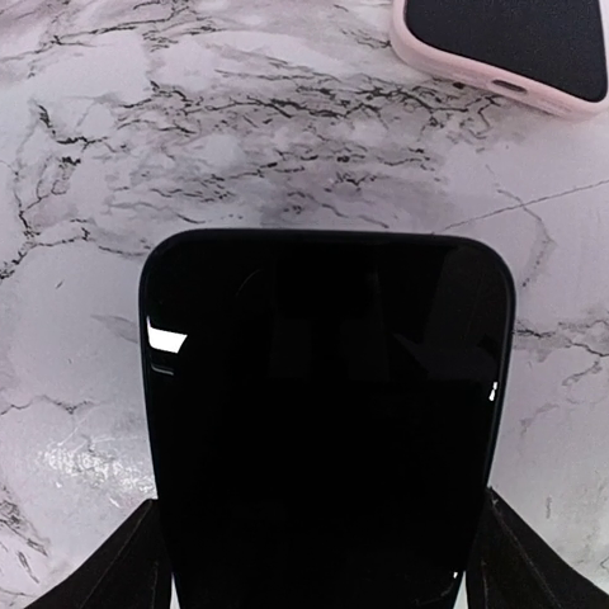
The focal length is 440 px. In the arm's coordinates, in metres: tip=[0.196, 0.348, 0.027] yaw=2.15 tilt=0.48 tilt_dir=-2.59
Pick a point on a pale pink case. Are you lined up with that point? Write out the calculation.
Pale pink case: pixel (443, 64)
Going straight down, the gripper lands at: (317, 522)
Offset right in the image ≈ 0.037 m
Offset up in the image ≈ 0.118 m
Image right, in the arm's axes = (cos(yaw), sin(yaw)) = (cos(2.15), sin(2.15)) = (-0.547, 0.837)
Image up, in the arm's axes = (-sin(yaw), cos(yaw)) = (-0.837, -0.547)
Move = offset right × image right + offset up × image up = 0.037 × (-0.547, 0.837) + 0.118 × (-0.837, -0.547) = (-0.119, -0.034) m
Goal = tip + move = (0.196, 0.348) + (-0.119, -0.034) = (0.077, 0.314) m
Distance to move = √((-0.119)² + (-0.034)²) = 0.124 m
Lined up (within 0.02 m)? 0.124 ≥ 0.02, so no
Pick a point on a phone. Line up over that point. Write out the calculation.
Phone: pixel (325, 368)
Going straight down, the gripper lands at: (317, 522)
Offset right in the image ≈ 0.001 m
Offset up in the image ≈ 0.039 m
Image right, in the arm's axes = (cos(yaw), sin(yaw)) = (cos(2.15), sin(2.15)) = (-0.547, 0.837)
Image up, in the arm's axes = (-sin(yaw), cos(yaw)) = (-0.837, -0.547)
Move = offset right × image right + offset up × image up = 0.001 × (-0.547, 0.837) + 0.039 × (-0.837, -0.547) = (-0.033, -0.020) m
Goal = tip + move = (0.196, 0.348) + (-0.033, -0.020) = (0.163, 0.328) m
Distance to move = √((-0.033)² + (-0.020)²) = 0.039 m
Lined up to begin with (within 0.02 m)? 0.039 ≥ 0.02, so no
